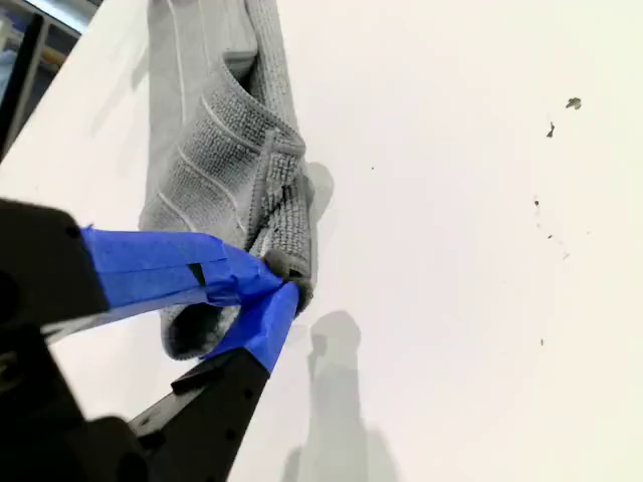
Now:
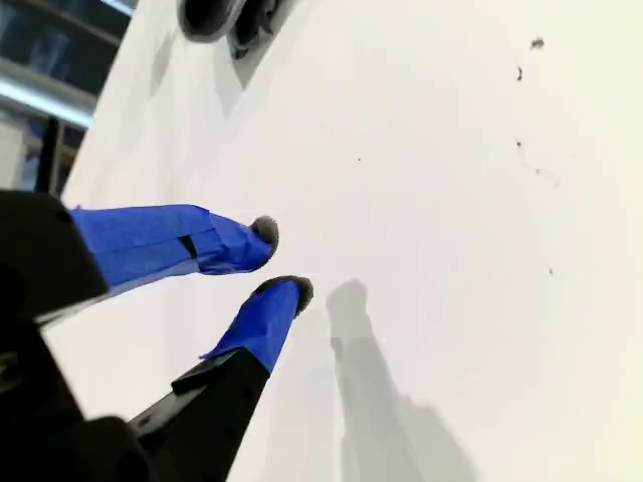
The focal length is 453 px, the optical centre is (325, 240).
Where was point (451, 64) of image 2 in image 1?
[483, 98]
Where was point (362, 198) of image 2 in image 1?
[365, 208]
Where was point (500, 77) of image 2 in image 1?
[530, 128]
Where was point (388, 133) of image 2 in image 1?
[404, 149]
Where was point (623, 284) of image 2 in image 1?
[606, 366]
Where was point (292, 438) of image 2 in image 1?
[255, 424]
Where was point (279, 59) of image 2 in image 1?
[301, 34]
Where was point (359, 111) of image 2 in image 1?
[377, 118]
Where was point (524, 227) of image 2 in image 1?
[524, 286]
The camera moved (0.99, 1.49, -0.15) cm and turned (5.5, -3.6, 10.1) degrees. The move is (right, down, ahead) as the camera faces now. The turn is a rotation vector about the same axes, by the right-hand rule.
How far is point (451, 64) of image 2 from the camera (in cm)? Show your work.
In image 1: (483, 98)
Lens distortion: small
Corrected for the turn = (483, 98) rotated by (-5.5, 3.6, -10.1) degrees = (487, 114)
Disparity in y = 114 - 64 = 50 px
Pixels from centre = 114 - 240 = -126 px
Depth = (focal length * move down - pixels from centre * move ahead) / disparity = (453 * 1.49 - (-126) * (-0.15)) / 50 = (674.97 - 18.9) / 50 = 656.07 / 50 = 13.1 cm
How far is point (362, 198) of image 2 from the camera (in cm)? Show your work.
In image 1: (365, 208)
Lens distortion: small
Corrected for the turn = (365, 208) rotated by (-5.5, 3.6, -10.1) degrees = (391, 242)
Disparity in y = 242 - 198 = 44 px
Pixels from centre = 242 - 240 = 2 px
Depth = (focal length * move down - pixels from centre * move ahead) / disparity = (453 * 1.49 - 2 * (-0.15)) / 44 = (674.97 - (-0.3)) / 44 = 675.27 / 44 = 15.3 cm
